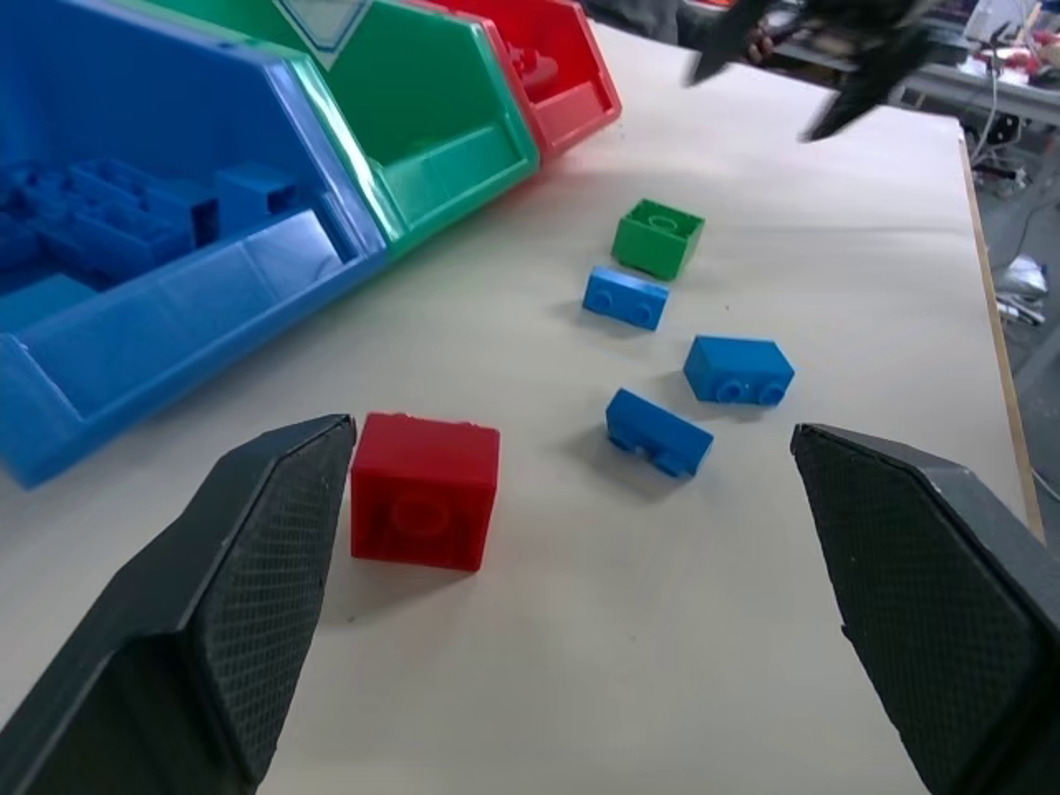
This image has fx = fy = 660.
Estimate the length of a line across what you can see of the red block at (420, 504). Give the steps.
Actual size ~ 3.5 cm
Edges: (413, 564), (431, 419)
Size in the image = sqrt((431 - 413)**2 + (564 - 419)**2) = 146 px
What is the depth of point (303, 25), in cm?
30.7
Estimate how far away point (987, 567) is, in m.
0.062
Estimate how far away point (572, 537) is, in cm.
16.7
